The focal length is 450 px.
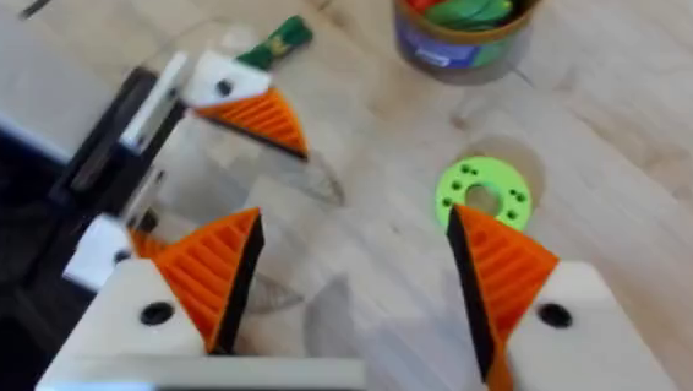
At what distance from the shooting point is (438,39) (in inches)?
15.41

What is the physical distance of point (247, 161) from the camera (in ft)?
1.557

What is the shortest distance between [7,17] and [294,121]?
0.537ft

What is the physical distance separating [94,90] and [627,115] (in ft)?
1.552

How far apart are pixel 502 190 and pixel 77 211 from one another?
35.1cm

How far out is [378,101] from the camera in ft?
1.563

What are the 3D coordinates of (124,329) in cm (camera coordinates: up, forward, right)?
(-3.3, 11.1, -5.6)

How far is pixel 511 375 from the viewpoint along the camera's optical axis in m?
0.103

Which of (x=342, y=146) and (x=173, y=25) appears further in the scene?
(x=173, y=25)

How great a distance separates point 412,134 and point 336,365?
0.388 meters

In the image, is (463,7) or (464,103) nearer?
(463,7)

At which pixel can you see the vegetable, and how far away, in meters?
[282,41], 0.476 meters

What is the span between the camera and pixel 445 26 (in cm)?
40.3

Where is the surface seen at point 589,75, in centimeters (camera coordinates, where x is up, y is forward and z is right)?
(12.4, 46.5, 25.1)

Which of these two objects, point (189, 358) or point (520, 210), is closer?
point (189, 358)

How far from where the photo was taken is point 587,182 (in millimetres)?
443

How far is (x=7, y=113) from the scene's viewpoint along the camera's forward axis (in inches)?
9.23

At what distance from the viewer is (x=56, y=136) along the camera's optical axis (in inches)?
10.07
